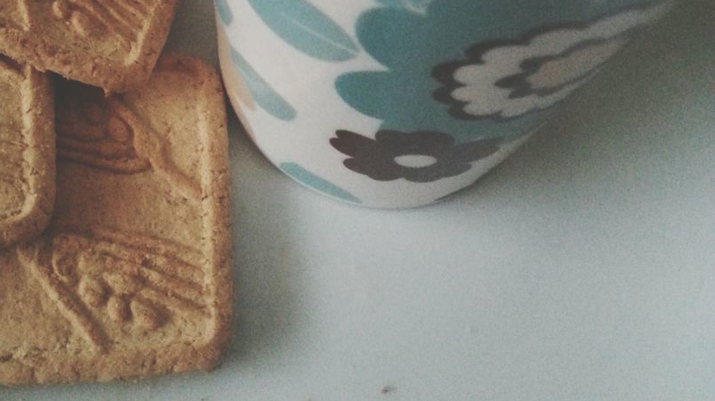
Query: At what distance from the camera does the spot at (110, 282) appear, in inches?
Result: ~9.2 inches
Query: Tell me how far it is between the spot at (244, 364) and the shortbread biscuit at (109, 246). [inches]
Result: ~1.2 inches
Query: Report the depth value at the shortbread biscuit at (109, 246). [inches]
Result: ~9.4 inches
Query: distance from camera to the spot at (426, 282), in inches?
Result: ~9.7 inches
Query: Give me the depth of the spot at (43, 166). [inches]
Result: ~9.4 inches
Query: So is the spot at (244, 364) further from the camera than 4 inches, would you say?
Result: Yes
